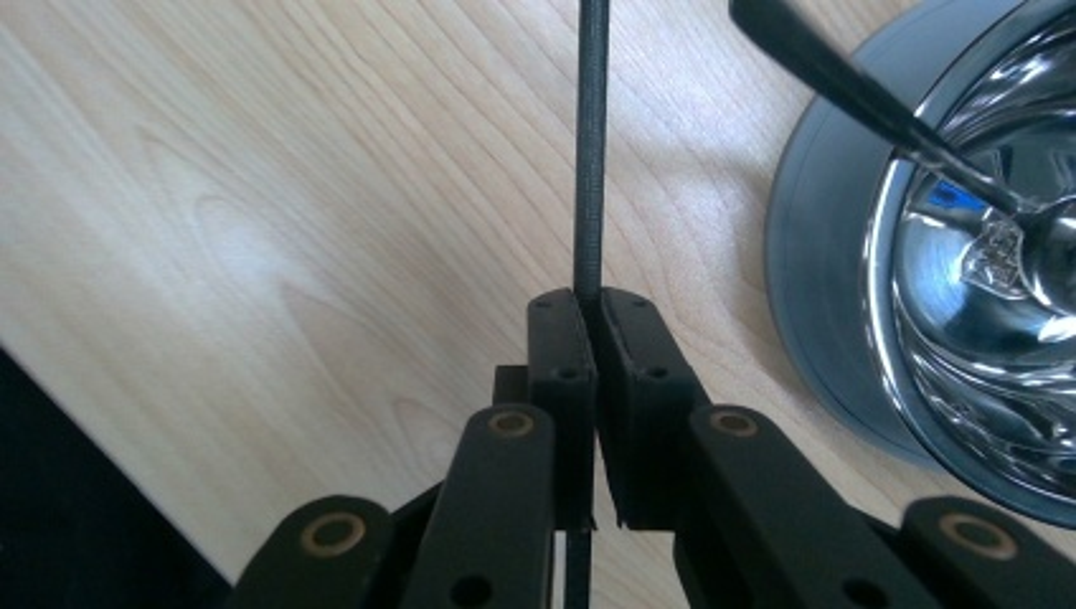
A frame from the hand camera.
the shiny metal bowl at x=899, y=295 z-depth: 17.3 centimeters
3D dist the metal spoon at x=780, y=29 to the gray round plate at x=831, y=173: 9.9 centimeters
